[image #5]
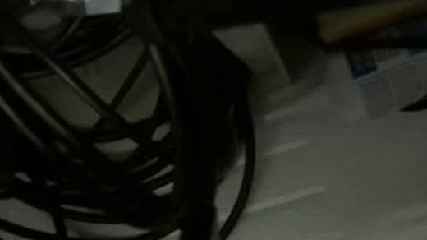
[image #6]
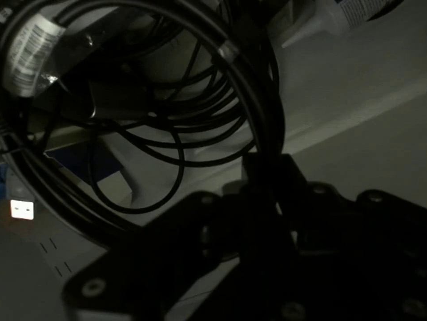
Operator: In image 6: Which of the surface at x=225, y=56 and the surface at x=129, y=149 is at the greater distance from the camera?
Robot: The surface at x=129, y=149 is more distant.
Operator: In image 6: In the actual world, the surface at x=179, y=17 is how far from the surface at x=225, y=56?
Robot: Close to 0.023 meters.
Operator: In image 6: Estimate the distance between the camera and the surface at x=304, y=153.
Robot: Estimated at 0.315 meters.
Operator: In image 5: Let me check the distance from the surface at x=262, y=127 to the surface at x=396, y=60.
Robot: Roughly 0.077 meters in a straight line.
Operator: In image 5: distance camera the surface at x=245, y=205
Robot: Estimated at 0.317 meters.
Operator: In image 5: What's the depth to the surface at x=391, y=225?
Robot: 0.312 meters or so.
